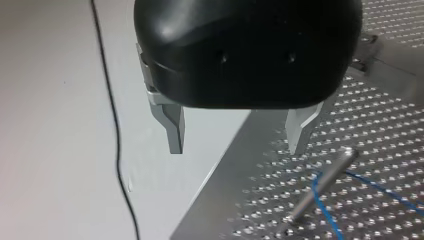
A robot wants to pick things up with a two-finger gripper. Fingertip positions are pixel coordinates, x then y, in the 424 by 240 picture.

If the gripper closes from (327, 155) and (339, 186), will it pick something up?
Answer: Yes

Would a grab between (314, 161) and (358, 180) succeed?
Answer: Yes

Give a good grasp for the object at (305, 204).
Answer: [[329, 192], [336, 148]]

